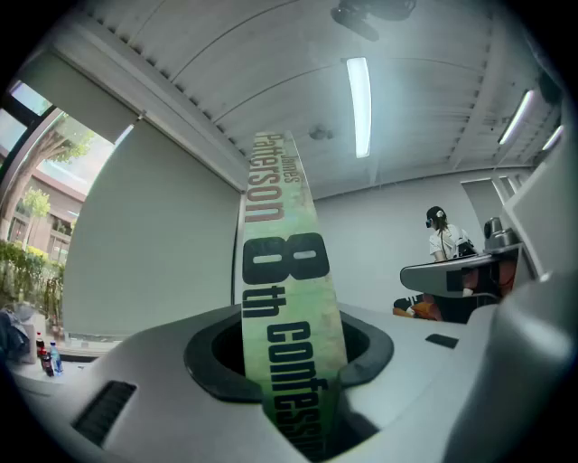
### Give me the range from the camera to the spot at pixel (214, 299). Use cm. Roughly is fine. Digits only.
142

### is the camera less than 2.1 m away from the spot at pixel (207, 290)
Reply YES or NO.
YES.

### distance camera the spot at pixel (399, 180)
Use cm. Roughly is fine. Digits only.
213

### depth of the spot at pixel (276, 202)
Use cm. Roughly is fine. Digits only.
8

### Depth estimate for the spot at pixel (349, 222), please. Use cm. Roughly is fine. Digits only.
246

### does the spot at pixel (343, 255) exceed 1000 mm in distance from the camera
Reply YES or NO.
YES.

